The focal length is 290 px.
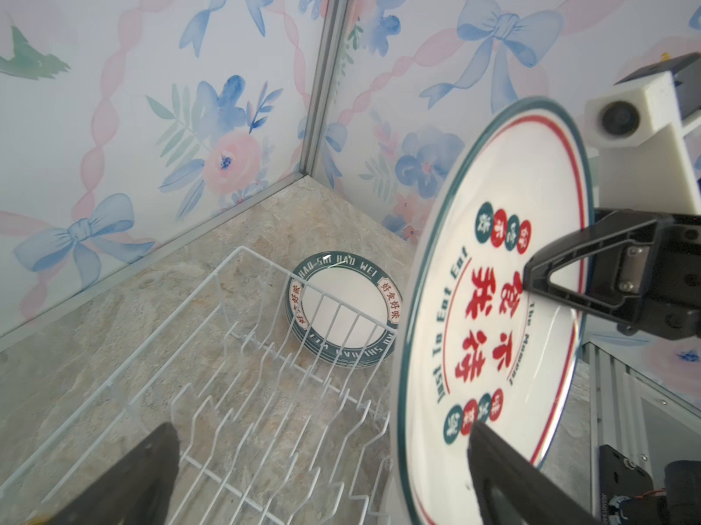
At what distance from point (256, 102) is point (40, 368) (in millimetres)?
488

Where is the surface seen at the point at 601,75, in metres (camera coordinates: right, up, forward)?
(0.346, 0.244, 0.454)

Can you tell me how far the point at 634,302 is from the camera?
0.20 meters

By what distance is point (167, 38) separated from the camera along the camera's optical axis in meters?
0.35

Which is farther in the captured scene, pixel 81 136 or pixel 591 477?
pixel 591 477

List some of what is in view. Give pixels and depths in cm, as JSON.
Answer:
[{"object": "stacked plates", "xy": [346, 272], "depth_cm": 53.7}]

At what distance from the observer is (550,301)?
202 mm

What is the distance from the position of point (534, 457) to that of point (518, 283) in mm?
110

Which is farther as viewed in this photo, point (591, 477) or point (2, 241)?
point (591, 477)

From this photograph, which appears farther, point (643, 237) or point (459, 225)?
point (643, 237)

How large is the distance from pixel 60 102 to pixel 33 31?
5.8cm

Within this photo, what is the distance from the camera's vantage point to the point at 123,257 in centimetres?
43.8

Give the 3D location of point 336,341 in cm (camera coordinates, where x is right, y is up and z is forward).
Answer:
(-2.4, -11.4, 44.7)

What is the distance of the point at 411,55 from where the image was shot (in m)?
0.56

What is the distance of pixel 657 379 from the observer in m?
0.62

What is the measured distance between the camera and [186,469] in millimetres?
303

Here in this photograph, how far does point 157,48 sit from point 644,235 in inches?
19.42

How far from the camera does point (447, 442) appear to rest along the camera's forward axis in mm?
135
